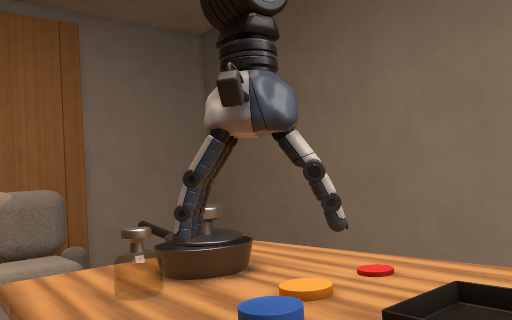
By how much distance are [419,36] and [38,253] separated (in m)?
3.499

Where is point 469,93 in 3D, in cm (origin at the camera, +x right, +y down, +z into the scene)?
(146.7, -45.7, 289.7)

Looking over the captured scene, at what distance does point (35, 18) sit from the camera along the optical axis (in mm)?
4411

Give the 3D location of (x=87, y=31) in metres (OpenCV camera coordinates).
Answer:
(-1.907, -1.454, 4.772)

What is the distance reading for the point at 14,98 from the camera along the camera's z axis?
4.227 meters

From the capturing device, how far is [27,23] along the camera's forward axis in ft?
14.303

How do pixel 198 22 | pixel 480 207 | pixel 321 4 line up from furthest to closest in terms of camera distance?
pixel 198 22 > pixel 321 4 > pixel 480 207

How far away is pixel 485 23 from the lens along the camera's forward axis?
2.805m

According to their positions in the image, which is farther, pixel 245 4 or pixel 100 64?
pixel 100 64

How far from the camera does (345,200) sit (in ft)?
12.401

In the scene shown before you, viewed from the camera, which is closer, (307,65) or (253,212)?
(307,65)

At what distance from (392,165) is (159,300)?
10.072 ft

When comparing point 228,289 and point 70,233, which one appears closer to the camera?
point 228,289

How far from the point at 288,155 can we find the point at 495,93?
2.841m

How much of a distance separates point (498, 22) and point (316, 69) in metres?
1.629

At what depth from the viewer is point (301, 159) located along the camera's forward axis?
0.407m

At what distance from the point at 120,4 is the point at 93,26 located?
467 millimetres

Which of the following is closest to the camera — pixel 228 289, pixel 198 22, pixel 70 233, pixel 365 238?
pixel 228 289

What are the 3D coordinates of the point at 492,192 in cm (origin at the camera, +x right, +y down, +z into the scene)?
(156.6, 21.5, 279.2)

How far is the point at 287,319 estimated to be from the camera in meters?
0.391

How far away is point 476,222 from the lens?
2.878 metres

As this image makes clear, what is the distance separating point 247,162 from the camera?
4.929m

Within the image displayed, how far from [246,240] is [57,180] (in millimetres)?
4144
